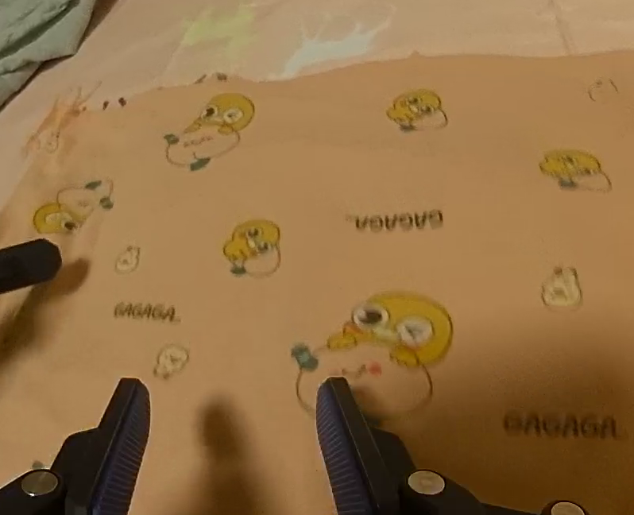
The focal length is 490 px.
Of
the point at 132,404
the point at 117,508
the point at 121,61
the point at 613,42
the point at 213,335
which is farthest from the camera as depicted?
the point at 121,61

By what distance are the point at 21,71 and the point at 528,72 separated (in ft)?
1.481

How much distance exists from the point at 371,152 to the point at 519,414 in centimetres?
11.4

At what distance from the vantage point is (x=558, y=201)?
0.477 ft

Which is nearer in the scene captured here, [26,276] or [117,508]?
[117,508]

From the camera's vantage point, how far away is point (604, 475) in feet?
0.336

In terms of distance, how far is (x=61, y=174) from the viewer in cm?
25.9

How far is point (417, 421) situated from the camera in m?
0.128

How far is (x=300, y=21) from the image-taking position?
27.9cm

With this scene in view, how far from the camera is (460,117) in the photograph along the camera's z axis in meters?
0.185

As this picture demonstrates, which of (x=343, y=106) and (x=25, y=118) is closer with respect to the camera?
(x=343, y=106)

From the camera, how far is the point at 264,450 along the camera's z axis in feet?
0.451

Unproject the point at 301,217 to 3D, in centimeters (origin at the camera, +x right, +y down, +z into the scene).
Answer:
(-0.6, -1.5, 18.5)

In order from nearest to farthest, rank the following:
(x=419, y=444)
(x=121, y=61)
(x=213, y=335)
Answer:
(x=419, y=444) < (x=213, y=335) < (x=121, y=61)

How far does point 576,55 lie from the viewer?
0.594ft

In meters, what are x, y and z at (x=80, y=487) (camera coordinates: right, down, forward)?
(-0.040, 0.040, 0.071)

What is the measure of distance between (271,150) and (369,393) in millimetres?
119

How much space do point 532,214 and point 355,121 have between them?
9.0 centimetres

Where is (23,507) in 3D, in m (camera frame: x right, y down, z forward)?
(-0.046, 0.041, 0.062)

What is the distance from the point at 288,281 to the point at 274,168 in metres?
0.057

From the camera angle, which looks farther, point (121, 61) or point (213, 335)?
point (121, 61)

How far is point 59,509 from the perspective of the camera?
0.219ft

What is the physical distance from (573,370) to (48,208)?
0.259 metres
